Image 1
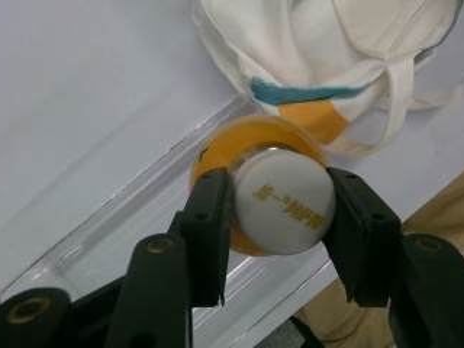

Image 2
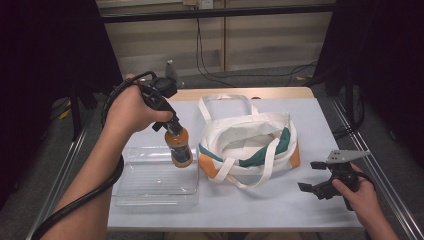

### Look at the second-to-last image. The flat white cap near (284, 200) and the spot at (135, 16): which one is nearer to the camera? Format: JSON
{"result": "flat white cap near (284, 200)"}

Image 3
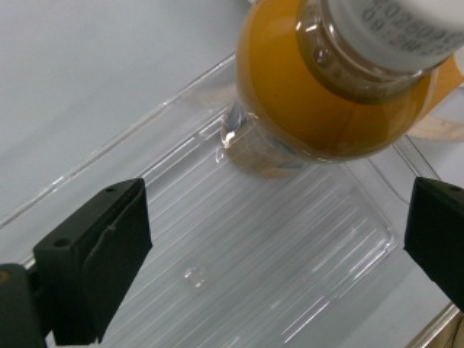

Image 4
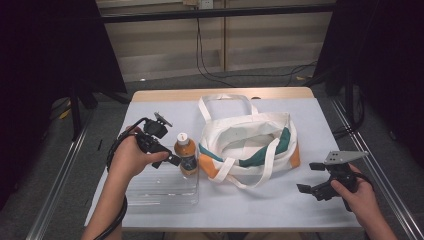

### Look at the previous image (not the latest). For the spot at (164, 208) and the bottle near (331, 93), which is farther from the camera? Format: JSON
{"result": "spot at (164, 208)"}

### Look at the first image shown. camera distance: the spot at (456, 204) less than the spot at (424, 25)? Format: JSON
{"result": false}

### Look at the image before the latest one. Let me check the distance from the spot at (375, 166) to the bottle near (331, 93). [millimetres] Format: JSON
{"result_mm": 165}

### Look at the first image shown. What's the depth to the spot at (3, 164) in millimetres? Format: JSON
{"result_mm": 314}

